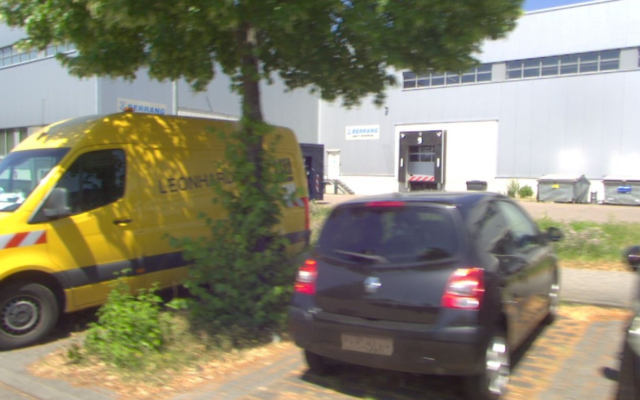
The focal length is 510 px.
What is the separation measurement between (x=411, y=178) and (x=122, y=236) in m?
31.4

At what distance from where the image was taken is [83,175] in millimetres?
6134

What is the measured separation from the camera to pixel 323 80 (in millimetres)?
5513

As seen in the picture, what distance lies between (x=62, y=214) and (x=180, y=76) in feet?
6.32

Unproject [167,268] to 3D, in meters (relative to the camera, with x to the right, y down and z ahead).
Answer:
(-2.00, 0.86, 6.86)

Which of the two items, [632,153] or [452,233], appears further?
[632,153]

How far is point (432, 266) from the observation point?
345 cm

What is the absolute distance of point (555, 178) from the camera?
88.2 ft

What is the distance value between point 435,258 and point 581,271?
5.67 meters

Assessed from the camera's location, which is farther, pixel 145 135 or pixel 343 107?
pixel 145 135

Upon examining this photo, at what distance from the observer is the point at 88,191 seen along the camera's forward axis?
6.76 metres

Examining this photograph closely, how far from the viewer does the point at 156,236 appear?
6.80m

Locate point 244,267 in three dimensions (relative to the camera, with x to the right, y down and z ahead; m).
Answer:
(-0.79, 0.69, 5.48)

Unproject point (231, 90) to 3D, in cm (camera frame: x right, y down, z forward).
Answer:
(-94, -114, 559)

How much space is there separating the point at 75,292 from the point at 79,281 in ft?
0.47

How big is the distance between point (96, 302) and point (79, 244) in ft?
2.28

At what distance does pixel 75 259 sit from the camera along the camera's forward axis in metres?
5.99

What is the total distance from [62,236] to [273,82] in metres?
2.86

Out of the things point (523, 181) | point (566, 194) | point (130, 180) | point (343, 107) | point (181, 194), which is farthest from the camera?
point (523, 181)

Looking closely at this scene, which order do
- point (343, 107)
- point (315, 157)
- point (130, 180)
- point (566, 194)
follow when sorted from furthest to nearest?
point (566, 194), point (315, 157), point (130, 180), point (343, 107)

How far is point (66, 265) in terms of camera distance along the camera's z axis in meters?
5.91

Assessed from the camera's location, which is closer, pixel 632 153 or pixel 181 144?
pixel 181 144

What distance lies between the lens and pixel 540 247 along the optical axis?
5.04 meters
